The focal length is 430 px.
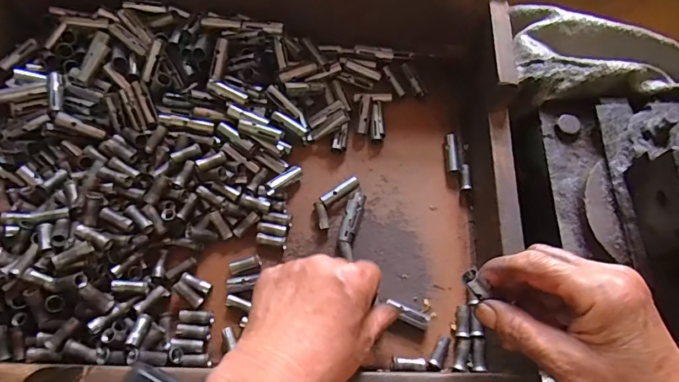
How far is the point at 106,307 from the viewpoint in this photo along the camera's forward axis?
311 mm

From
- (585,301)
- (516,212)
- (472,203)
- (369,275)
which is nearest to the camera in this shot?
(585,301)

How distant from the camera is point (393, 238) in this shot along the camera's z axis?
0.378m

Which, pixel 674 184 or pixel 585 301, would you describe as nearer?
pixel 585 301

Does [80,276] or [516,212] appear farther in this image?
[516,212]

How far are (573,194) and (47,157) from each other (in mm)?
439

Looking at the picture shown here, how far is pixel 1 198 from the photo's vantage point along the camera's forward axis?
33.3 centimetres

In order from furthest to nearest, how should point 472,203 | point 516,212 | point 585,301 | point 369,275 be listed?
point 472,203 > point 516,212 > point 369,275 > point 585,301

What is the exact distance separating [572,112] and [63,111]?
1.412ft

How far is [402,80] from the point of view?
1.403 feet

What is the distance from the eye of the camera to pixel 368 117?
15.87 inches

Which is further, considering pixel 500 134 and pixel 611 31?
pixel 611 31

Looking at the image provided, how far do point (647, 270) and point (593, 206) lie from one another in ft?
0.192

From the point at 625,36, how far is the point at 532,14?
83mm

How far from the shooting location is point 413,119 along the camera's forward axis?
1.377 ft

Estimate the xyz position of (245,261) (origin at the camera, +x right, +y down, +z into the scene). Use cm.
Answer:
(-7.6, 5.8, 35.3)

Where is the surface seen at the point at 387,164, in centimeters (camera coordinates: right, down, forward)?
(4.4, -2.4, 40.1)

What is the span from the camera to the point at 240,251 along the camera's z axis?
366 millimetres

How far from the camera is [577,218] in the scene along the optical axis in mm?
351

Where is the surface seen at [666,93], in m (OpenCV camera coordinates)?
(0.278, -0.083, 0.369)

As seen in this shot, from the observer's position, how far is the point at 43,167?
35.9 cm

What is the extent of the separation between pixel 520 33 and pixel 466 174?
0.500 feet

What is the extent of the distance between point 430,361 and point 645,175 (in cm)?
20.8
